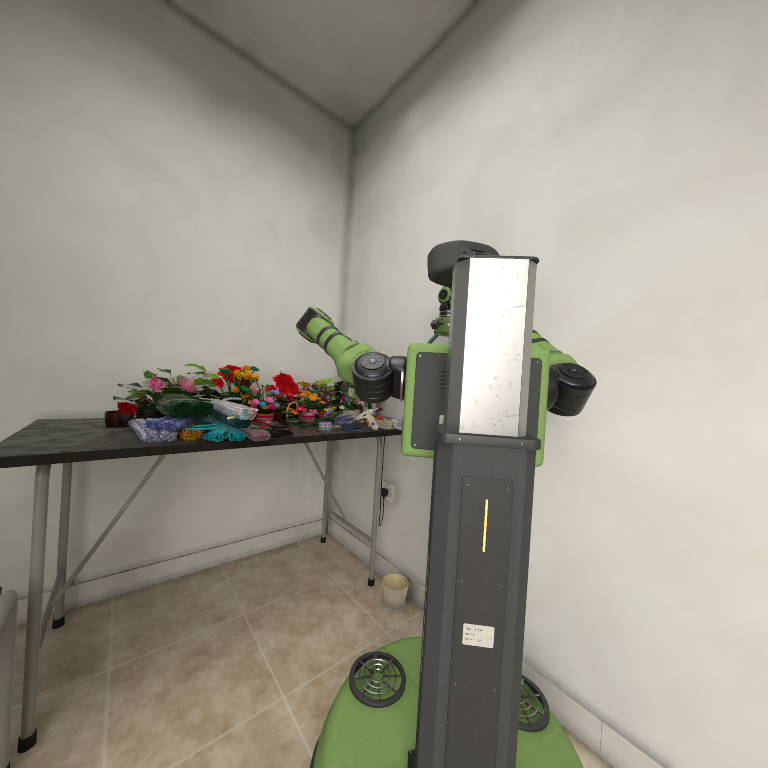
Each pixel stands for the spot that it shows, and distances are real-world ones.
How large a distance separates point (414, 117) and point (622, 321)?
139.6 cm

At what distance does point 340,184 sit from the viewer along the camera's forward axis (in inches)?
73.96

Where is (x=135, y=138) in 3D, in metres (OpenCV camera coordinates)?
(-1.016, -1.004, 1.264)

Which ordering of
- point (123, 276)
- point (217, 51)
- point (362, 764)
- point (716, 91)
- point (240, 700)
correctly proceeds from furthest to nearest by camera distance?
point (217, 51)
point (123, 276)
point (240, 700)
point (716, 91)
point (362, 764)

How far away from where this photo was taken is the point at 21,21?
1060 millimetres

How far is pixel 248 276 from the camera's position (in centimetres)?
156.5

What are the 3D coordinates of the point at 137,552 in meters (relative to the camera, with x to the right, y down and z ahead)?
(-1.059, 0.724, 1.327)

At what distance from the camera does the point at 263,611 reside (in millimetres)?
1241

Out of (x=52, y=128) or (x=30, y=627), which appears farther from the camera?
(x=52, y=128)

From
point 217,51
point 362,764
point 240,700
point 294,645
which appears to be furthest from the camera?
point 217,51

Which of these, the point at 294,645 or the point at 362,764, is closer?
the point at 362,764

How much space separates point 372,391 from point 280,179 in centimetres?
155.8

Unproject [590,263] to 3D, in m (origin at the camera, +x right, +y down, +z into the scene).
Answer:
(0.598, -0.349, 0.895)

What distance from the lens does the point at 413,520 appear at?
138.4cm

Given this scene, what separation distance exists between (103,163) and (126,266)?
1.269 ft

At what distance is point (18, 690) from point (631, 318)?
78.92 inches

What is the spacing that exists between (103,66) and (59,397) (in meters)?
1.285

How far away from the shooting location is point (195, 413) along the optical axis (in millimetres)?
991

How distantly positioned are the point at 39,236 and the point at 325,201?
126.4 cm

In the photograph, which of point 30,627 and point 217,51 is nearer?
point 30,627

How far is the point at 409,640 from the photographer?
0.860m

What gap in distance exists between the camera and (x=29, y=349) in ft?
3.623

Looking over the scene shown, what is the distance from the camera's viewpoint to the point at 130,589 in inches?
51.42
